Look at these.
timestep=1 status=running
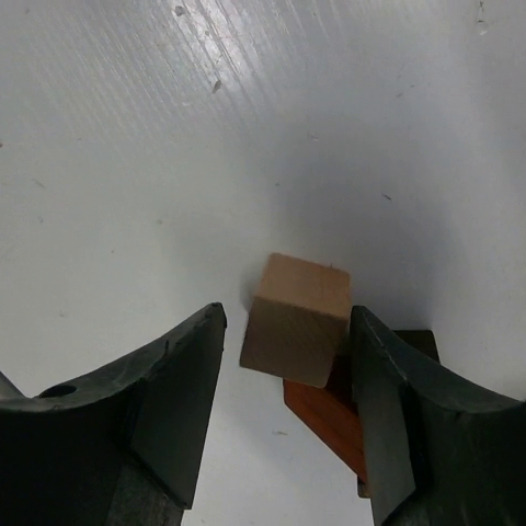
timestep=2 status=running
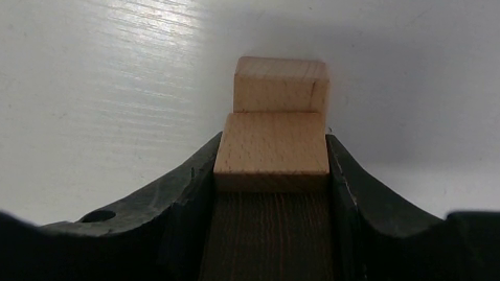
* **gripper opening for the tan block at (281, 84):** 1.8 centimeters
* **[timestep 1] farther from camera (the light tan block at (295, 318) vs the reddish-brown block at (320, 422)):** The reddish-brown block
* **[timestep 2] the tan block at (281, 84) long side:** 3.0 centimeters
